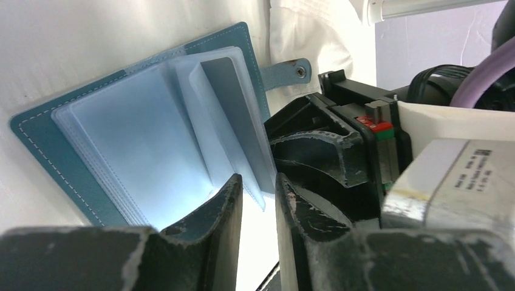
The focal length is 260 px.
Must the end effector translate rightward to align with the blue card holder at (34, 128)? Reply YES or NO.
NO

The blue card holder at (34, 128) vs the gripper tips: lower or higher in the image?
higher

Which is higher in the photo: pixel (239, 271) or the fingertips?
the fingertips

